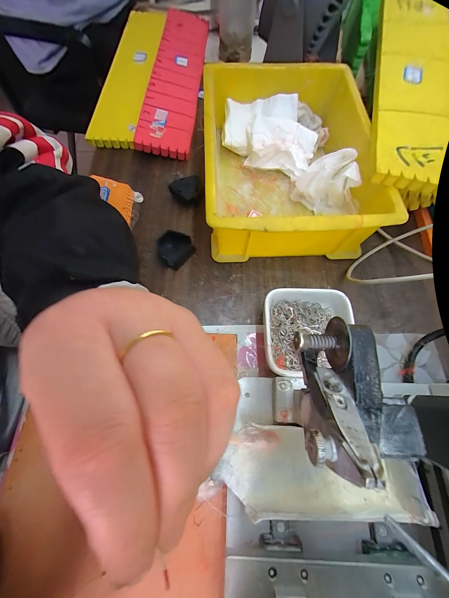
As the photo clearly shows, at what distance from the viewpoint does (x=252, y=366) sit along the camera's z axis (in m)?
0.226

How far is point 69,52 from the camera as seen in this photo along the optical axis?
1.736 feet

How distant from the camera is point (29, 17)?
536 mm

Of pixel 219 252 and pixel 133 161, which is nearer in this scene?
pixel 219 252

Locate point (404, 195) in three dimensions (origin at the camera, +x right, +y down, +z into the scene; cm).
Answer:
(21.4, -12.4, 27.6)

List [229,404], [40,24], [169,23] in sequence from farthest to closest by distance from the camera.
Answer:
1. [40,24]
2. [169,23]
3. [229,404]

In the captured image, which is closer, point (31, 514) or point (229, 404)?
point (229, 404)

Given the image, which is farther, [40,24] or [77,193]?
[40,24]

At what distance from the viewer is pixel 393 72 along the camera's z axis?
0.261m

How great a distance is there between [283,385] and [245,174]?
0.269m

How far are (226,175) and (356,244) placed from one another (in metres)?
0.184

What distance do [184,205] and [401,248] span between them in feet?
0.876

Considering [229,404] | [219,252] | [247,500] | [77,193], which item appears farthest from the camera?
[219,252]

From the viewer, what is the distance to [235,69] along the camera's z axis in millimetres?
285

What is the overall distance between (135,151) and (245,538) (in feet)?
1.410

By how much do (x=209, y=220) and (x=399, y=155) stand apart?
191 millimetres

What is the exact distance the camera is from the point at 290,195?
297mm

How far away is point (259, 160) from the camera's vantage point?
0.967 ft

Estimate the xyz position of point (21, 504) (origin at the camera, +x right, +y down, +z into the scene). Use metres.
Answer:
(-0.163, 0.165, 0.186)

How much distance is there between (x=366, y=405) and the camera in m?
0.093

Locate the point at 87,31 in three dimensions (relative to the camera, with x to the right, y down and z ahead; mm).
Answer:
(-306, -598, 517)

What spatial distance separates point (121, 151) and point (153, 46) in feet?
1.298

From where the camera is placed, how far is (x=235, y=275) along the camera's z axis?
10.41 inches
